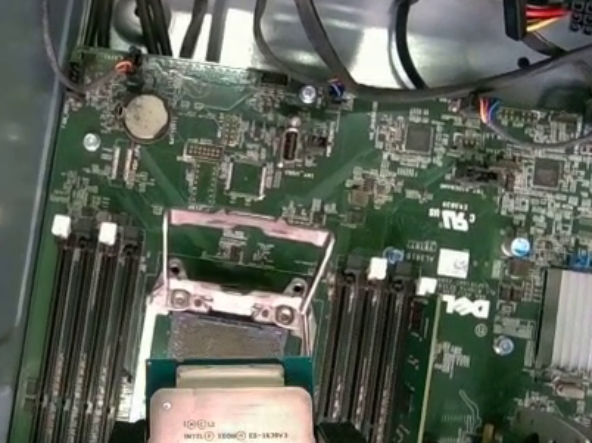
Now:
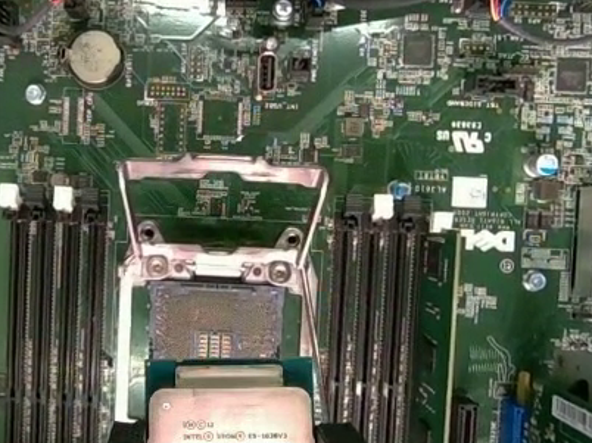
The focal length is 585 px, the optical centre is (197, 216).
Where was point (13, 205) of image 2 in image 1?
[64, 234]
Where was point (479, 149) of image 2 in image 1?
[464, 227]
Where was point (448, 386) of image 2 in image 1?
[420, 427]
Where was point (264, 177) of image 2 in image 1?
[281, 234]
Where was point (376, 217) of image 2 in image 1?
[371, 276]
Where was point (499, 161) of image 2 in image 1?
[481, 239]
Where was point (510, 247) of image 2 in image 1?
[484, 315]
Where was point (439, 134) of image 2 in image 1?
[431, 211]
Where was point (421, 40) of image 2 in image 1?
[422, 131]
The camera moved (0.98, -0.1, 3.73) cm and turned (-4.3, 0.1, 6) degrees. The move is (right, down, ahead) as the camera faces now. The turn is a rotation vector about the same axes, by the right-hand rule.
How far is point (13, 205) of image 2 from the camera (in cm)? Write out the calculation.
Same point in image 1: (64, 234)
Lens distortion: small
Corrected for the turn = (64, 234) rotated by (4.3, -0.1, -6) degrees = (63, 204)
Parallax in x = 63 - 13 = 50 px
Pixels from centre = 63 - 197 = -134 px
Depth = (focal length · move right - pixels from centre · move ahead) / parallax = (585 · 0.98 - (-134) · 3.73) / 50 = (573.3 - (-499.82)) / 50 = 1073.12 / 50 = 21.5 cm
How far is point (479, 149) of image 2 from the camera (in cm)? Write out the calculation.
Same point in image 1: (464, 227)
Lens distortion: small
Corrected for the turn = (464, 227) rotated by (4.3, -0.1, -6) degrees = (461, 155)
Parallax in x = 461 - 479 = -18 px
Pixels from centre = 461 - 197 = 264 px
Depth = (focal length · move right - pixels from centre · move ahead) / parallax = (585 · 0.98 - 264 · 3.73) / (-18) = (573.3 - 984.72) / (-18) = -411.42 / (-18) = 22.9 cm
